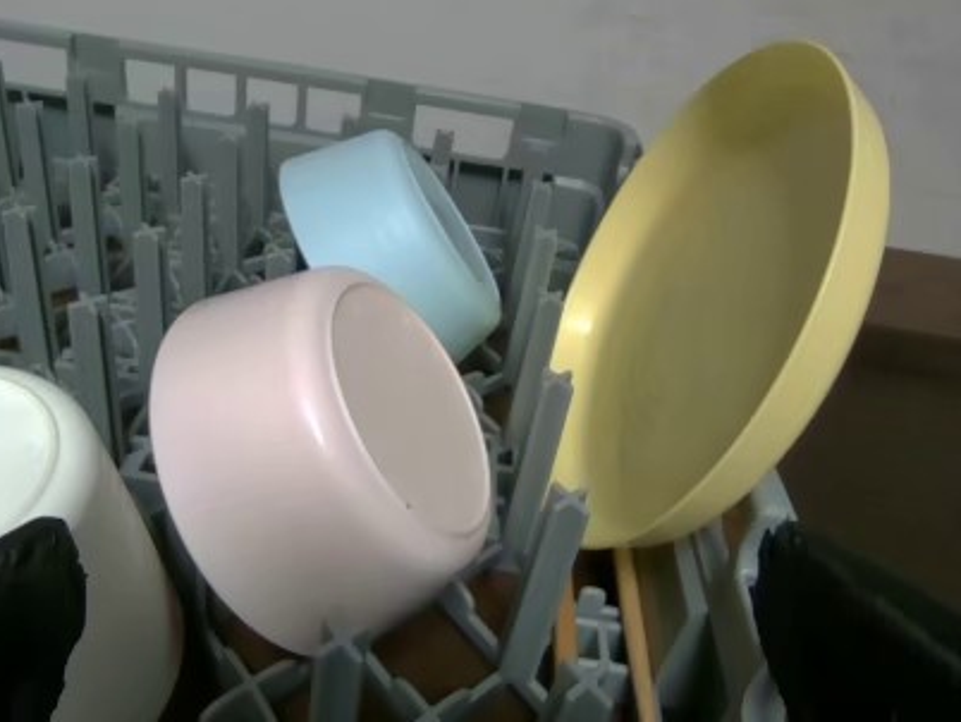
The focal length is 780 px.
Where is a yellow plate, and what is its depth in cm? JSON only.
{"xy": [723, 288], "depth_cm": 28.1}
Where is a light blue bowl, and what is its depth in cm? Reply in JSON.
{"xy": [376, 221], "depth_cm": 29.4}
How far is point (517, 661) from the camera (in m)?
0.242
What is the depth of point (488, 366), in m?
0.395
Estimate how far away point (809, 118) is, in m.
0.256
